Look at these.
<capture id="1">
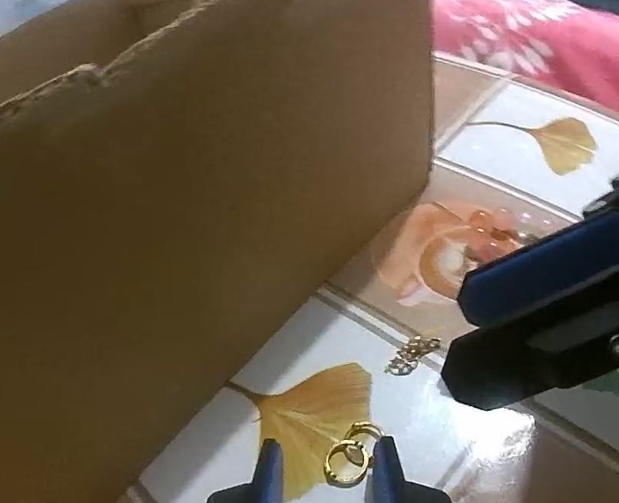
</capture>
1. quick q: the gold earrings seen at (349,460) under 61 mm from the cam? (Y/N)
N
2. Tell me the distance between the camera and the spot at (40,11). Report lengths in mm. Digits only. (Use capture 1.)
1286
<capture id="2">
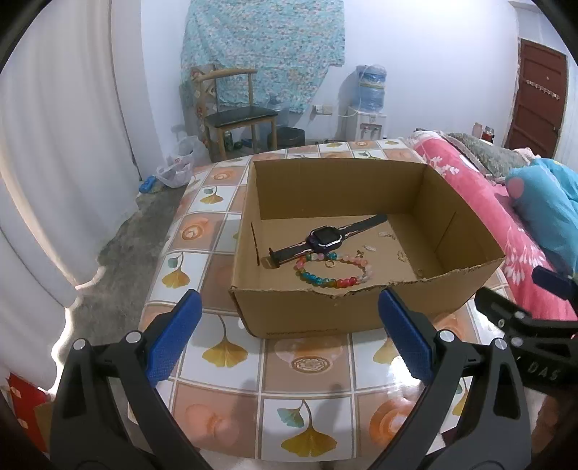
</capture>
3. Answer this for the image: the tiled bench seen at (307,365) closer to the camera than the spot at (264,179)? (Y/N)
Y
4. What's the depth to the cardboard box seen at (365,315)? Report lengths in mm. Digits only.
193
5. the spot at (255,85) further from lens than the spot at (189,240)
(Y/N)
Y
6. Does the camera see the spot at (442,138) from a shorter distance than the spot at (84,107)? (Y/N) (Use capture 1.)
N
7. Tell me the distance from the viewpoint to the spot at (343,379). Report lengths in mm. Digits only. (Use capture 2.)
192
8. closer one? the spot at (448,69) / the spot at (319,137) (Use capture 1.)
spot at (319,137)
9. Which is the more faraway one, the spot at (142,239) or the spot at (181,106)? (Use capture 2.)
spot at (181,106)
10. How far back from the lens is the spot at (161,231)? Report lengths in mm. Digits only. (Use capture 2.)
1051
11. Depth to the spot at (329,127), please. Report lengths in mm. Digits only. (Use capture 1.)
141
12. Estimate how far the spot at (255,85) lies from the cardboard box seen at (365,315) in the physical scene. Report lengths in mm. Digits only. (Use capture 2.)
1848
